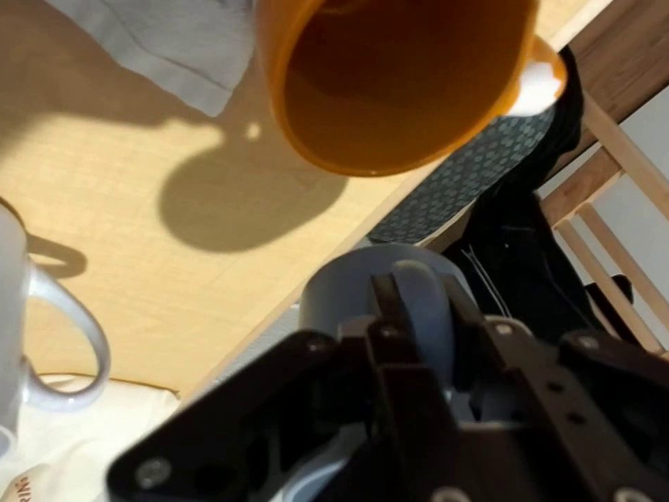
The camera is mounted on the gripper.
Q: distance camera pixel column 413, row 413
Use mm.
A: ~91 millimeters
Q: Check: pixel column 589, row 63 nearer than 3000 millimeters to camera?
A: yes
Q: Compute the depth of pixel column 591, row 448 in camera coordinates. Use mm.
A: ~81 millimeters
